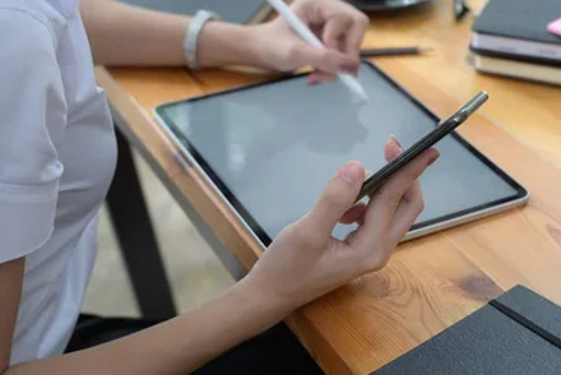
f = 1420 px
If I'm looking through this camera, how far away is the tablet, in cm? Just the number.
112.2

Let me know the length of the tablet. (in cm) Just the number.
29.3

